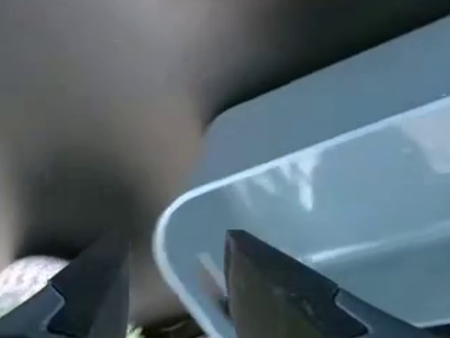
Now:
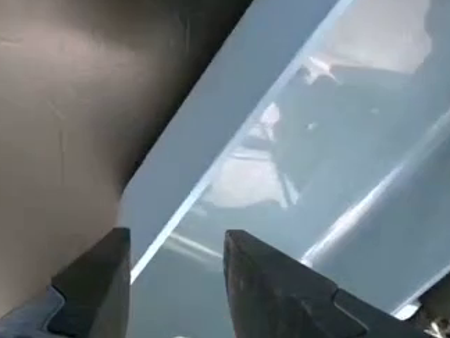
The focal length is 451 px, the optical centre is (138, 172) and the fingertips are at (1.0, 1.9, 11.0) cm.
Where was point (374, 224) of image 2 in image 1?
[408, 256]
